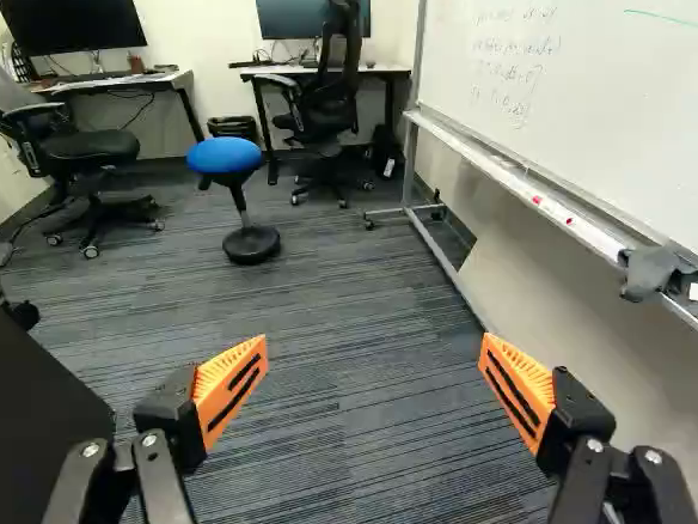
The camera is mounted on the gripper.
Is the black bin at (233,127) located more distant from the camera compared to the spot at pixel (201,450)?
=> Yes
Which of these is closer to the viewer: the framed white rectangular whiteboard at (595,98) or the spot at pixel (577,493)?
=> The spot at pixel (577,493) is in front.
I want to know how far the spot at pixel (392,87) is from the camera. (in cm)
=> Somewhere near 257.6 cm.
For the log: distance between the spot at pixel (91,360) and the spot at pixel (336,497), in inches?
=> Somewhere around 44.2 in.
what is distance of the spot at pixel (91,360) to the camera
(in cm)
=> About 118.3 cm from the camera.
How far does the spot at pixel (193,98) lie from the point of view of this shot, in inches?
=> Around 100.4 in.
